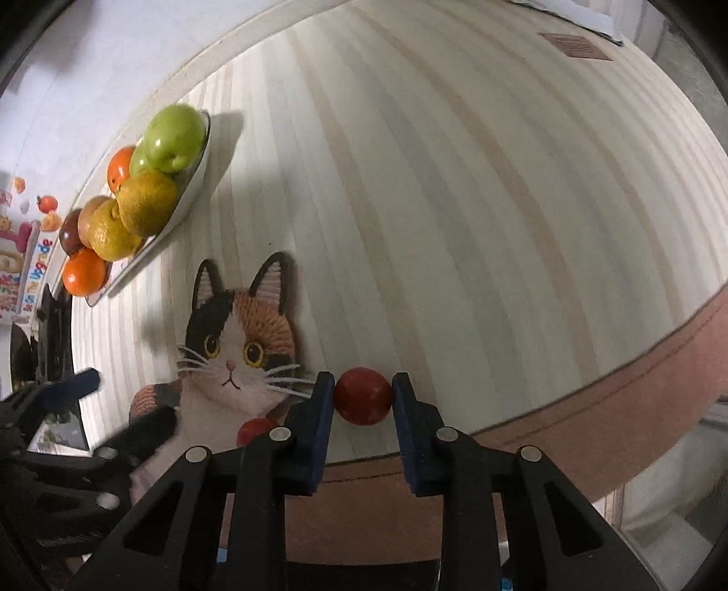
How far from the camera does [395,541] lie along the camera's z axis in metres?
0.122

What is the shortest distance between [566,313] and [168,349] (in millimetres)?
274

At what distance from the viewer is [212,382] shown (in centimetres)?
17.0

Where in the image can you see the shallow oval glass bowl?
(200, 168)

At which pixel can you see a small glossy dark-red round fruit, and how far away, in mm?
[364, 397], 115 mm

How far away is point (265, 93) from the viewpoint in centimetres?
20.0

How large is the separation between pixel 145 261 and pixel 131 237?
0.037 meters

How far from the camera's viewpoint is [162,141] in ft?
0.462

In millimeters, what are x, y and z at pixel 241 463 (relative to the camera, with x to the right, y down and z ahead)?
(-32, 41, 61)

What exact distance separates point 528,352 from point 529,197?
82 millimetres

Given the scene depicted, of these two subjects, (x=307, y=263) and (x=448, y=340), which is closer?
(x=448, y=340)

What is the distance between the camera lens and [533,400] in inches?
4.47

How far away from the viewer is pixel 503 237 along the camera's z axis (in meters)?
0.127

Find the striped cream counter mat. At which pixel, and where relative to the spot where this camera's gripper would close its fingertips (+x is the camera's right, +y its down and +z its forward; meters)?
[455, 205], offset (0.048, -0.092, 0.008)

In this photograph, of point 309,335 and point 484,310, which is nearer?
point 484,310

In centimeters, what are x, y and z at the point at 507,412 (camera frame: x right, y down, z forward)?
(7.0, 5.0, 11.7)

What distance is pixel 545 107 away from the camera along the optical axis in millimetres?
124

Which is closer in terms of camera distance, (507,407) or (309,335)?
(507,407)

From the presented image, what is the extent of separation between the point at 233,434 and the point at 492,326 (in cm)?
17.1

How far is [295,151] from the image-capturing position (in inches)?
6.86
